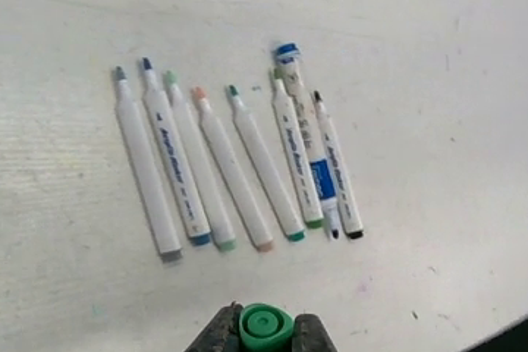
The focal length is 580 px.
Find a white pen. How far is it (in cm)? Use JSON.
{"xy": [154, 97], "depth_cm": 32.8}
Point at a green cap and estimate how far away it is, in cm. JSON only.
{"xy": [266, 327], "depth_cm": 13.6}
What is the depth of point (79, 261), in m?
0.309
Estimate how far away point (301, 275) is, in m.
0.412
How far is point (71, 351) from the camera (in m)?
0.307
